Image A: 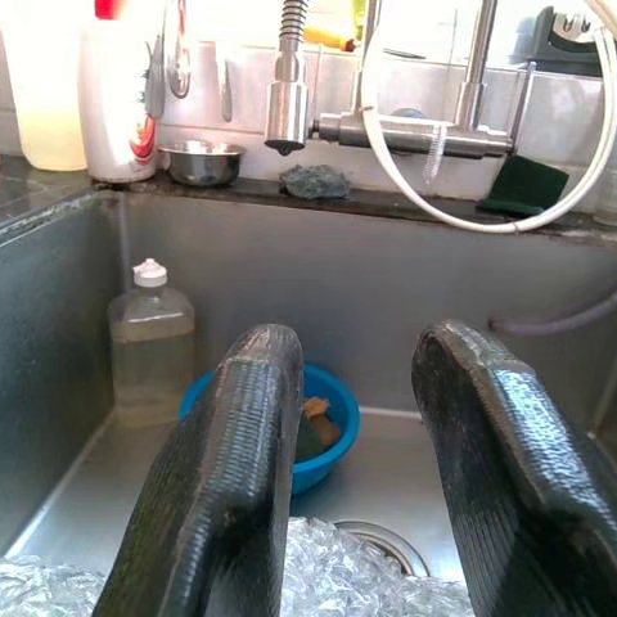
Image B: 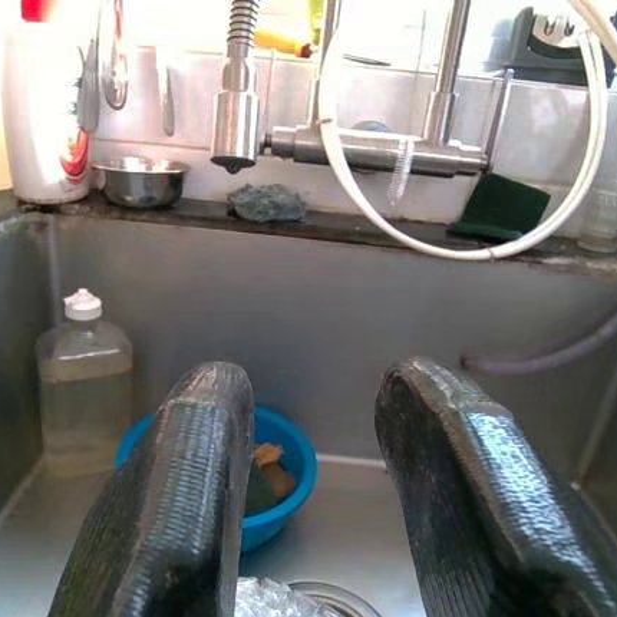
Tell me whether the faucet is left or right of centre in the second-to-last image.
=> Right.
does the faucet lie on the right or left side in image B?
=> Right.
